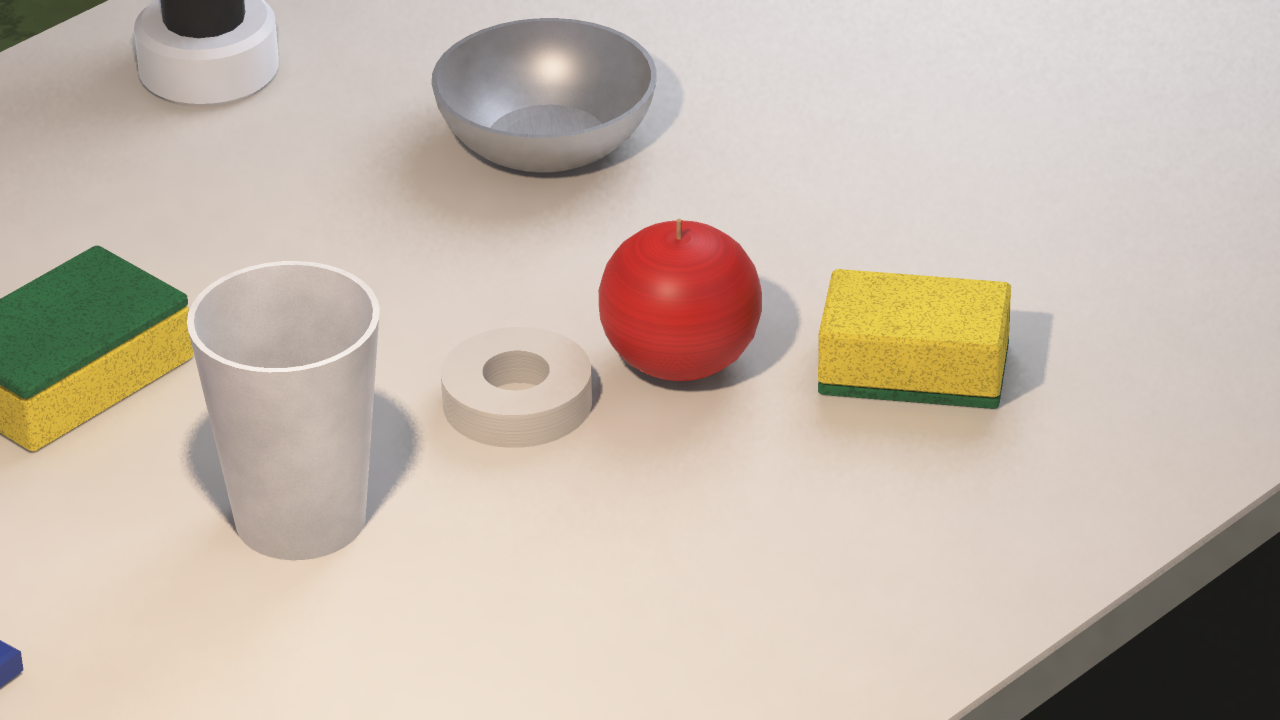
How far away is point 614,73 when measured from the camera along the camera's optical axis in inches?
84.36

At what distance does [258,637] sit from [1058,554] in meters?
0.36

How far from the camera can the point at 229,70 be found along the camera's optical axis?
215.1cm

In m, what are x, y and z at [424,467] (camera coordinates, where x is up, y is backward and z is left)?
(-0.050, -1.907, 0.101)

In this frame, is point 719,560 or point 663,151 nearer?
point 719,560

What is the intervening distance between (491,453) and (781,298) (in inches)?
7.31

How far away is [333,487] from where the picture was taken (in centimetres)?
183.0

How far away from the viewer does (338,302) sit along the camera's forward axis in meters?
1.84

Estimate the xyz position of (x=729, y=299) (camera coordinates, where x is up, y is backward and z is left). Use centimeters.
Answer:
(2.8, -191.8, -4.2)

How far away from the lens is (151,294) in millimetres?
1959

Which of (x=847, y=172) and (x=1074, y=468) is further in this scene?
(x=847, y=172)

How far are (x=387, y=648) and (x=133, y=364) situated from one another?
0.23 m

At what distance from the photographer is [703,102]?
2159mm

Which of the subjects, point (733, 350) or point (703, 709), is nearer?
point (703, 709)

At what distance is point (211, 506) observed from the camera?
6.186ft

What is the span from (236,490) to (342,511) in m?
0.05

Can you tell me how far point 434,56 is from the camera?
86.67 inches
